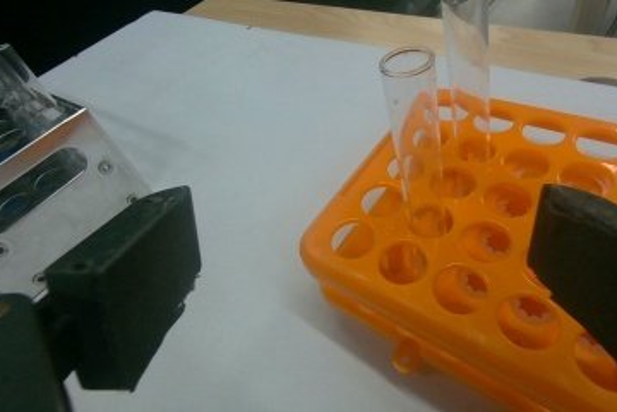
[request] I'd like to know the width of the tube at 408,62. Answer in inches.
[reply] Probably around 0.5 inches.
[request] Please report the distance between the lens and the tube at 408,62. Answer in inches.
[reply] I'd say 4.3 inches.
